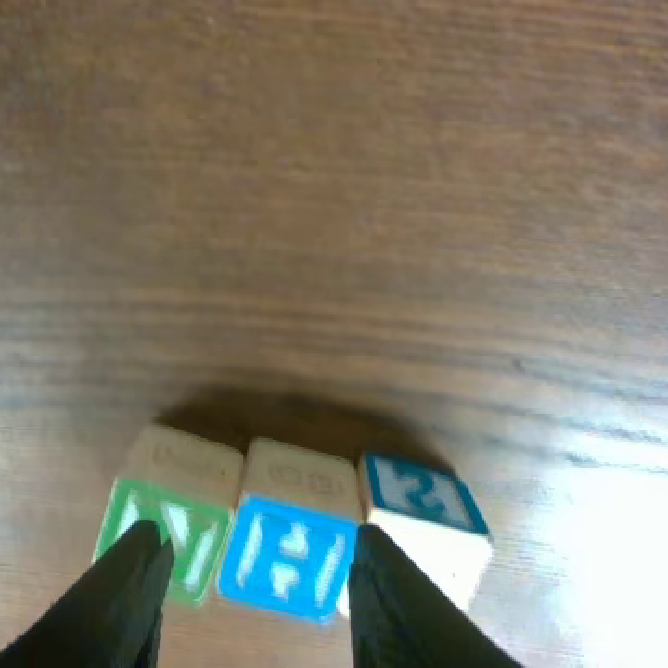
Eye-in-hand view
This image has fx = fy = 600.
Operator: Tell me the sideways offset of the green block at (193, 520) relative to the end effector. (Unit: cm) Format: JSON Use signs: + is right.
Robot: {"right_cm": -1.4}
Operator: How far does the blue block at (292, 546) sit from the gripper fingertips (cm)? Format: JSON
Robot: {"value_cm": 5.2}
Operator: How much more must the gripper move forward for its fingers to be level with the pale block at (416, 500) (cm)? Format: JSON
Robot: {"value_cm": 4.8}
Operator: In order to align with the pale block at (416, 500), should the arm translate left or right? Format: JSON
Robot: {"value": "right"}
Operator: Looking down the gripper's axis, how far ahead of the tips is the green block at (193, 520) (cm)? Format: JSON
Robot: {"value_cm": 4.0}
